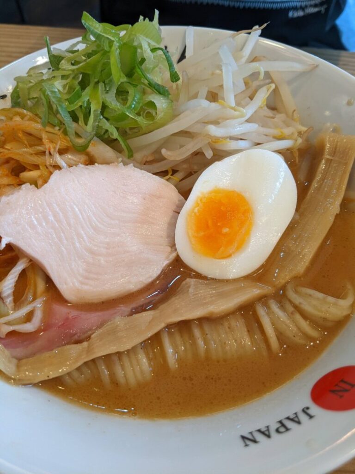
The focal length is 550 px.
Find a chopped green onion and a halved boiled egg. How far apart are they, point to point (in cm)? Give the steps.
Chopped green onion: at (102, 84), depth ≈ 22.4 cm
Halved boiled egg: at (235, 214), depth ≈ 20.9 cm
Difference in the image plane ≈ 7.5 cm
Depth difference = 22.4 - 20.9 = 1.5 cm
Distance = √(difference in the image plane² + depth difference²) = √(7.5² + 1.5²) = 7.6 cm
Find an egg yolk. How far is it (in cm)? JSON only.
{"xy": [219, 222], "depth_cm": 20.7}
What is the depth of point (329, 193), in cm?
23.2
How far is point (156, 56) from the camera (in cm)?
23.1
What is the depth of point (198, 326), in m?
0.21
